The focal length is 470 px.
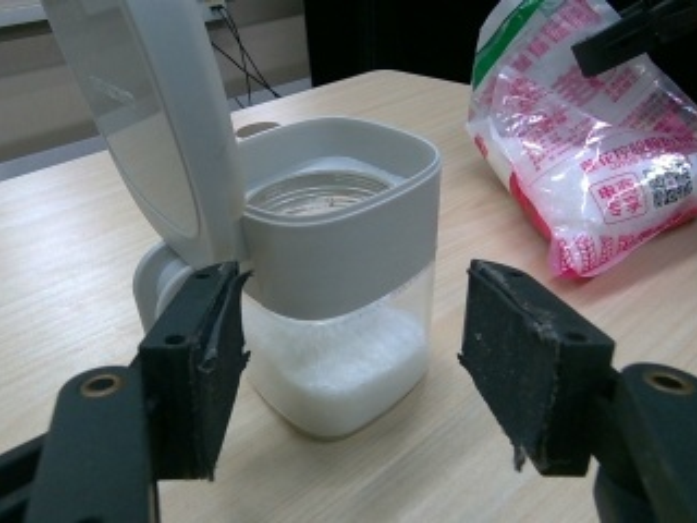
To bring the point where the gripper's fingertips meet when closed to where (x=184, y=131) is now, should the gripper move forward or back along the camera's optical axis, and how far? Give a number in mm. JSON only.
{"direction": "back", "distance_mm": 25}

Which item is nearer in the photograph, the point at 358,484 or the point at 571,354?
the point at 571,354

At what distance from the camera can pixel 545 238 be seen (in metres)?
0.281

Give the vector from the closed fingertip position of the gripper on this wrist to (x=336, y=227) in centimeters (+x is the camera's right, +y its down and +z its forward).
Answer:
(-0.6, -1.7, 1.7)

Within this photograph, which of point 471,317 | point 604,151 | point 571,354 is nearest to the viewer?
point 571,354

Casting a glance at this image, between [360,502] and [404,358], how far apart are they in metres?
0.054

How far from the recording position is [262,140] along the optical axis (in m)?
0.177

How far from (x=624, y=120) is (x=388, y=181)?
0.202m

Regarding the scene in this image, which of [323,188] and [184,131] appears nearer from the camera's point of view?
[184,131]

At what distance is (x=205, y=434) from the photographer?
0.240 ft

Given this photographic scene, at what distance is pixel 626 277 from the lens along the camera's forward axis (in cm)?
26.5

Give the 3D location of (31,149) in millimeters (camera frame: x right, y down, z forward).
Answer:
(-908, -322, 1291)

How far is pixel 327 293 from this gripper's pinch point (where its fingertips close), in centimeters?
2.9

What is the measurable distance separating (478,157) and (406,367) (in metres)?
0.267

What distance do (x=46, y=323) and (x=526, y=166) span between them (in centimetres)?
29.6

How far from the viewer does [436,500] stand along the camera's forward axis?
16.6cm

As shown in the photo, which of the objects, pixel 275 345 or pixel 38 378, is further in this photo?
pixel 38 378

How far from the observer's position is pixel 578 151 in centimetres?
28.4

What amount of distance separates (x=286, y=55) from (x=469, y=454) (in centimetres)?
163.8

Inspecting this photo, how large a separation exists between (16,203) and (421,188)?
15.22 inches

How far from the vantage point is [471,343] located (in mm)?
107

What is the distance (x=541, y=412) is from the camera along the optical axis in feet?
0.255

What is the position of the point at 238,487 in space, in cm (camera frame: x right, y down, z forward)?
(-4.1, 8.3, 17.2)

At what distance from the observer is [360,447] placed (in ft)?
0.603

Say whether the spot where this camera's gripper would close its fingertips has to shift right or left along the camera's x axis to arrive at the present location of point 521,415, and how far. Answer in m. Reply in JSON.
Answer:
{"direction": "right", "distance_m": 0.028}

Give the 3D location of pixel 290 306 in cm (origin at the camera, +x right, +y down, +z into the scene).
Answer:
(-1.8, 1.4, 14.4)

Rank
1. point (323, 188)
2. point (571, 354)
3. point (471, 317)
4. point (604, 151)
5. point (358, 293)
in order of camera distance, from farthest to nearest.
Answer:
1. point (604, 151)
2. point (323, 188)
3. point (358, 293)
4. point (471, 317)
5. point (571, 354)
